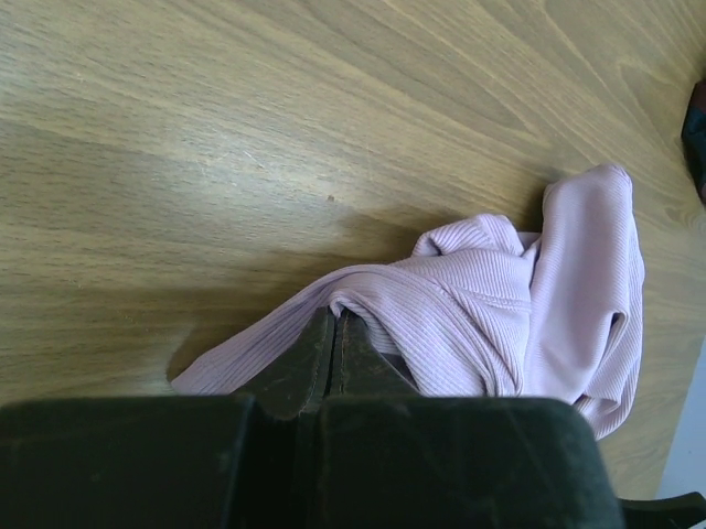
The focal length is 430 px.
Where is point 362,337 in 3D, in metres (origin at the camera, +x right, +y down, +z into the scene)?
(0.002, 0.017, 0.111)

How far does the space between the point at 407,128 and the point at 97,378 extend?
0.505 feet

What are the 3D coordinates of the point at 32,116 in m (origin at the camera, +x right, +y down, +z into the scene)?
(-0.086, -0.041, 0.113)

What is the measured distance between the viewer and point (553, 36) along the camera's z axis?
241mm

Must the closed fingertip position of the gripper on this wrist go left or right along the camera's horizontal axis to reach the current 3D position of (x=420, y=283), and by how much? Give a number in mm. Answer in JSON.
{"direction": "right", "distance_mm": 28}

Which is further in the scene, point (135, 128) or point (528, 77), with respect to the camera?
point (528, 77)

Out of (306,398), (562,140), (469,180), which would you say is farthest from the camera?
(562,140)

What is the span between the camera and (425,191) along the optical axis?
0.206 m

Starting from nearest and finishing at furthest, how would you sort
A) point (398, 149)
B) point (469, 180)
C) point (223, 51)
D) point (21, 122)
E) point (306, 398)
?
point (306, 398) → point (21, 122) → point (223, 51) → point (398, 149) → point (469, 180)

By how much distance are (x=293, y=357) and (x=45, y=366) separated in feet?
0.275

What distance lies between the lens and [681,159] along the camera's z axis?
0.398m

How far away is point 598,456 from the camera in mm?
32

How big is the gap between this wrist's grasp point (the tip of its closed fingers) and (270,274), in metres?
0.035

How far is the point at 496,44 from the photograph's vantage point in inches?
8.44

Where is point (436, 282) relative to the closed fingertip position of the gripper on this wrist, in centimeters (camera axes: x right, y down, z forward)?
(3.5, -1.2, 0.6)

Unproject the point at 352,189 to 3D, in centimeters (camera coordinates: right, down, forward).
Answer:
(-0.2, -3.4, 18.0)

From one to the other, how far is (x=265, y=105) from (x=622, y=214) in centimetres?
18.4

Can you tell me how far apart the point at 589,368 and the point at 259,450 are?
0.743 ft

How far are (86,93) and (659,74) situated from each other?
0.390 meters

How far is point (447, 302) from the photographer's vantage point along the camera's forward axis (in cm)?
15.1

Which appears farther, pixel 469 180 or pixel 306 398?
pixel 469 180

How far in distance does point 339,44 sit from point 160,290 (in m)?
0.111

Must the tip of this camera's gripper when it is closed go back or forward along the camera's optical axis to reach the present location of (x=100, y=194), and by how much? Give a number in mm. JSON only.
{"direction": "back", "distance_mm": 23}

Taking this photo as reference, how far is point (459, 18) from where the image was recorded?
19.6cm

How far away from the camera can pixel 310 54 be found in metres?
0.157

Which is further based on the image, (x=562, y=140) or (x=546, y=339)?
(x=562, y=140)

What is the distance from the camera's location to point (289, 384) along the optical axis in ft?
0.270
